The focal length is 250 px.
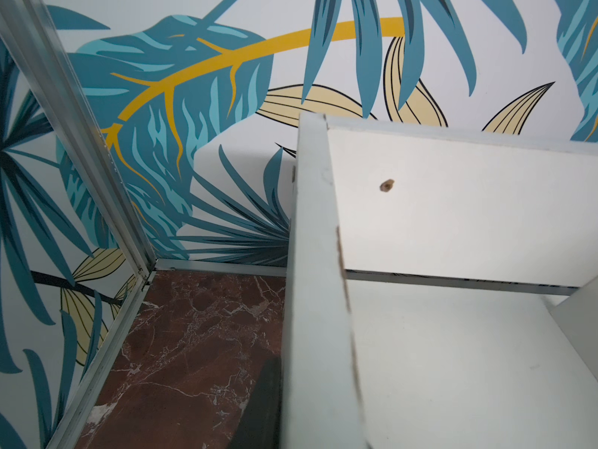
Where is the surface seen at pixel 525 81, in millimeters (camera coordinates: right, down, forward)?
(270, -159, 301)

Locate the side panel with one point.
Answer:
(319, 311)

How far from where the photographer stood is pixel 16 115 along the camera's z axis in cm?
26.0

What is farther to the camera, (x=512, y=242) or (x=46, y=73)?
(x=46, y=73)

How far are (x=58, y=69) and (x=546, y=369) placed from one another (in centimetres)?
49.8

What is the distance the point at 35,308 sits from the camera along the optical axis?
296 millimetres

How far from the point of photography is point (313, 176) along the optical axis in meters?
0.078

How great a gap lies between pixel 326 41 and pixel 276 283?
358mm

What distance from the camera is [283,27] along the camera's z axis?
265 mm

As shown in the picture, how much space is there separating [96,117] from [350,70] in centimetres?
33.0

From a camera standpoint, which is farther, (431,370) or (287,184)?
(287,184)

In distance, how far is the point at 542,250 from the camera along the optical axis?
0.481ft

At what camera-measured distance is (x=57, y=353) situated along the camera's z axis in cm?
33.2

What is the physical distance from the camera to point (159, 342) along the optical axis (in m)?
0.380

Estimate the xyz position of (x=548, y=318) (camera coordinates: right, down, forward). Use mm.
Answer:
(178, 63, 182)

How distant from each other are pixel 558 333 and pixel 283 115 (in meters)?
0.320

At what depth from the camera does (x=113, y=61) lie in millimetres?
284

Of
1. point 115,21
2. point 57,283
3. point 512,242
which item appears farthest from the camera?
point 57,283
